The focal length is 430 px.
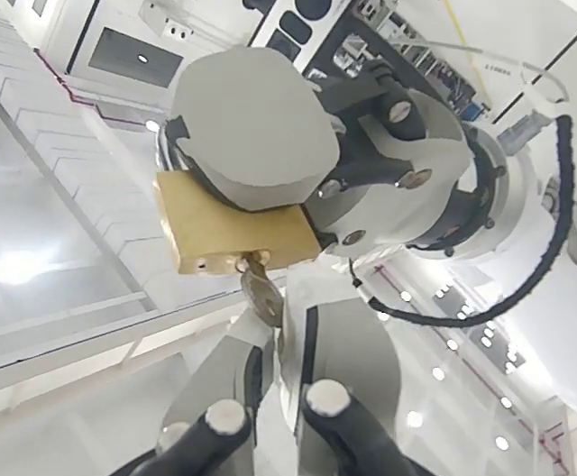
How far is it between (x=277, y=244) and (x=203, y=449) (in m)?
0.08

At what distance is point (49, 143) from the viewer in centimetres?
430.1

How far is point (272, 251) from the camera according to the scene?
0.470ft

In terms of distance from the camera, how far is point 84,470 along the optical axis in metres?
2.69

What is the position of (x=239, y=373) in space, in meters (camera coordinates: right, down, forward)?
(-0.011, 0.034, 0.105)

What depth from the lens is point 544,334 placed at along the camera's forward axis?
0.29 metres

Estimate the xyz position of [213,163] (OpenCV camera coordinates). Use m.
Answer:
(-0.022, -0.023, 0.136)

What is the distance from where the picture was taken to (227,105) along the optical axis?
149mm

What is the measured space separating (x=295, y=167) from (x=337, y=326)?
0.06 meters

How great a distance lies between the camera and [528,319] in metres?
0.29

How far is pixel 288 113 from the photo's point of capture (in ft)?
0.50

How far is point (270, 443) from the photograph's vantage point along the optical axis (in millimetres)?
3766

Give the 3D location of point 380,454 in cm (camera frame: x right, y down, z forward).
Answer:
(1.8, 4.1, 8.0)

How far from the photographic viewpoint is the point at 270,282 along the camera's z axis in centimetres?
14.2
